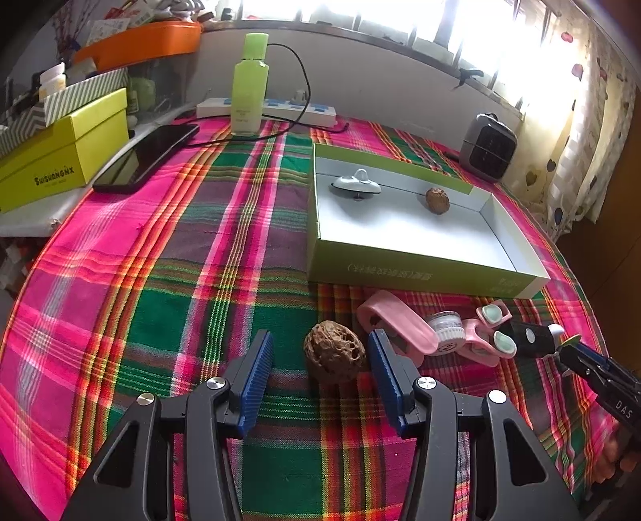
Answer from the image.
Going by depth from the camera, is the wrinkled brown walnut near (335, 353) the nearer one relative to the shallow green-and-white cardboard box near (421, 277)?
yep

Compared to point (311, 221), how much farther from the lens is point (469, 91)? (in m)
around 0.283m

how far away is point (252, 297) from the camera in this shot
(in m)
around 0.142m

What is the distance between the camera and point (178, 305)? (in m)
around 0.128m

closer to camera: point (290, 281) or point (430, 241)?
point (290, 281)

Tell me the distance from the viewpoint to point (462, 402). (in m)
around 0.067m

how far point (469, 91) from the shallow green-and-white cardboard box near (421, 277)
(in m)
around 0.673m

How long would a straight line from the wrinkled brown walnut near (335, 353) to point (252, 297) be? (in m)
around 0.064m

